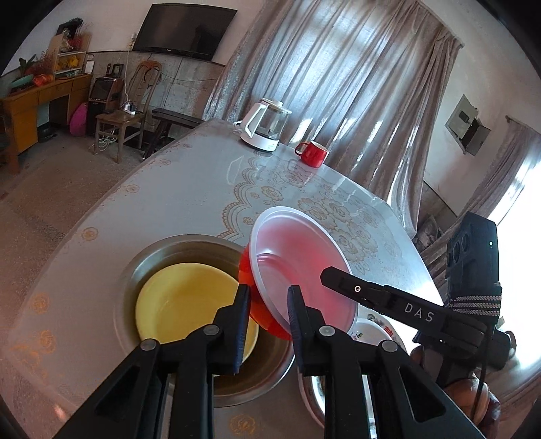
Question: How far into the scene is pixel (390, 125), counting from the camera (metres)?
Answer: 1.474 m

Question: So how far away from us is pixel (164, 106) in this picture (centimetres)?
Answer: 163.9 cm

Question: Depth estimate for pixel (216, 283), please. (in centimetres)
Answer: 21.6 cm

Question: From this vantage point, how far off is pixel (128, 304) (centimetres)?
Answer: 14.1 cm

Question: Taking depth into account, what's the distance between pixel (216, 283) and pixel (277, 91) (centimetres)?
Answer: 185.3 cm

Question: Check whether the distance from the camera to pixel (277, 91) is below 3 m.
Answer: yep

